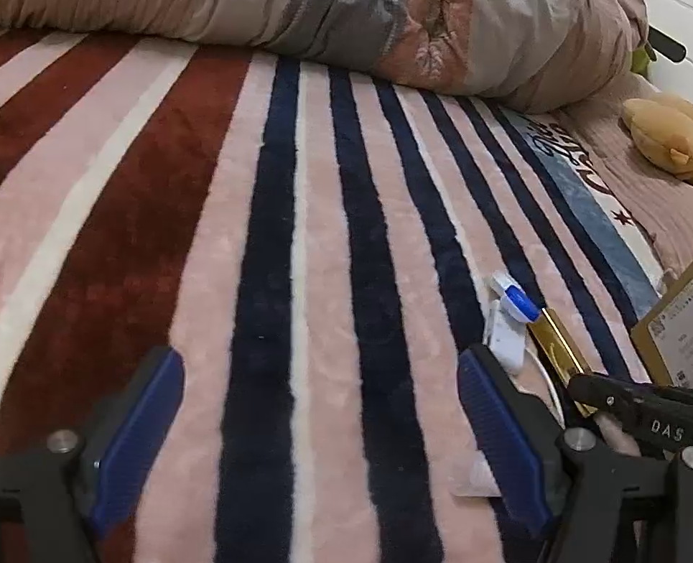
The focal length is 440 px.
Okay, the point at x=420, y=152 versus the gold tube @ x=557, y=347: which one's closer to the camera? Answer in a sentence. The gold tube @ x=557, y=347 is closest.
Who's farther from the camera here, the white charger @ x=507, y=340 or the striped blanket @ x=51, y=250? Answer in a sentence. I think the white charger.
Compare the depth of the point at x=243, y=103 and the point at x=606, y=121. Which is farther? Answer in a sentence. The point at x=606, y=121 is further away.
